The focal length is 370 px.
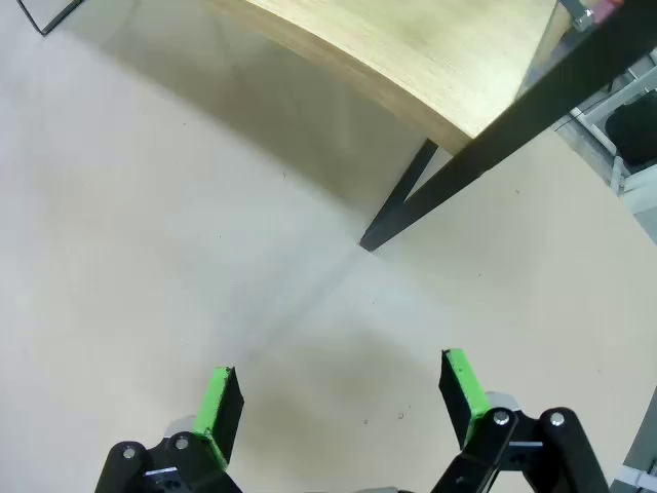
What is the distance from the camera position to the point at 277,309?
249 millimetres

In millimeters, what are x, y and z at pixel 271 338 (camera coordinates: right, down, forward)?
(-39, 57, 245)

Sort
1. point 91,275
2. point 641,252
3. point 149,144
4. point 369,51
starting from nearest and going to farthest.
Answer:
point 369,51, point 91,275, point 149,144, point 641,252

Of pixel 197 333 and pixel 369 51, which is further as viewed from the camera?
pixel 197 333

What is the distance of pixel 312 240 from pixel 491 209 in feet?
0.487

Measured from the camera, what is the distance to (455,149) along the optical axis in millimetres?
121

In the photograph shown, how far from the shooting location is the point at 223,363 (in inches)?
9.38

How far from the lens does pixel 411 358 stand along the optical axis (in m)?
0.254

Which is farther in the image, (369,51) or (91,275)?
(91,275)

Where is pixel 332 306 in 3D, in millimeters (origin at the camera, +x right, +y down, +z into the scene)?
(2, 36, 254)

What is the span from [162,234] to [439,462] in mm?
267

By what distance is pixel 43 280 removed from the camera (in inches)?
8.97

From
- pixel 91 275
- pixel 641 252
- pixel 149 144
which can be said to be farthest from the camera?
pixel 641 252

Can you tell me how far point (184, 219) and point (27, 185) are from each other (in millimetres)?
158

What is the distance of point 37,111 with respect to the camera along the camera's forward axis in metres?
0.246

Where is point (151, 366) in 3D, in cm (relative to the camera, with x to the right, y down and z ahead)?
(-12.4, 7.8, 23.1)

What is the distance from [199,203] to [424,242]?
16.7 centimetres

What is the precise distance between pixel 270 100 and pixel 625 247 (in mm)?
376

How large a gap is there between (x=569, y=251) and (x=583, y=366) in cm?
10.7

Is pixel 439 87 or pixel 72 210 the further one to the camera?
pixel 72 210

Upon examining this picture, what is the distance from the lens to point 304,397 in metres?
0.241

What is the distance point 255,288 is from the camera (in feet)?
0.818

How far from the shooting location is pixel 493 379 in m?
0.259
